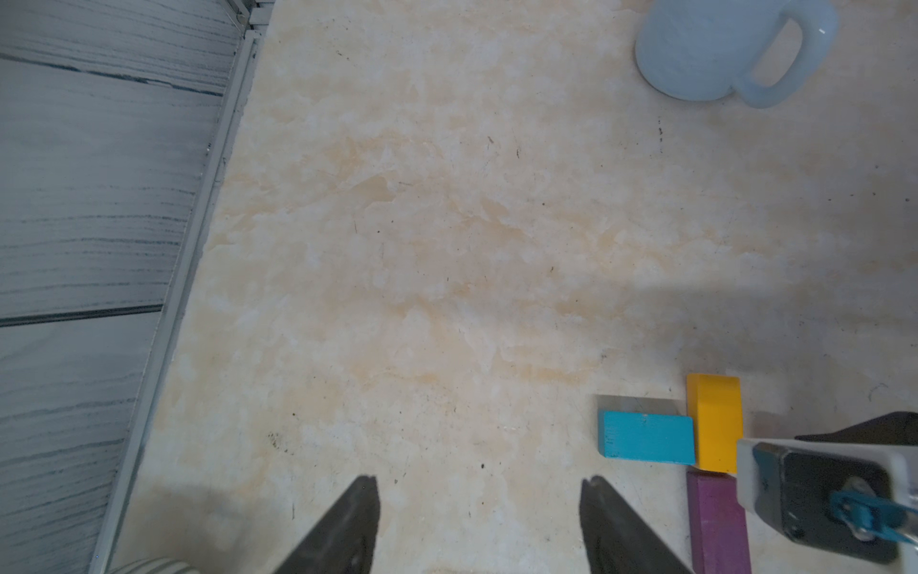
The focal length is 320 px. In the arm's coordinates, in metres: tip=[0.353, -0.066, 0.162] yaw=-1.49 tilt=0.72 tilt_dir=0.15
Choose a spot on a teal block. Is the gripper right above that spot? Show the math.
Teal block: pixel (646, 436)
Going straight down, the gripper lands at: (479, 425)
Error right in the image ≈ 0.114 m
Error up in the image ≈ -0.004 m
Image right, in the arm's axes = (cos(yaw), sin(yaw)) = (cos(-1.49), sin(-1.49)) = (0.081, -0.997)
Image up, in the arm's axes = (-sin(yaw), cos(yaw)) = (0.997, 0.081)
Move = error right × image right + error up × image up = 0.114 × (0.081, -0.997) + (-0.004) × (0.997, 0.081) = (0.005, -0.114) m
Target = tip + move = (0.353, -0.066) + (0.005, -0.114) = (0.358, -0.180) m
Distance to move = √(0.005² + (-0.114)²) = 0.114 m
Lined up (within 0.02 m)? 0.114 ≥ 0.02, so no
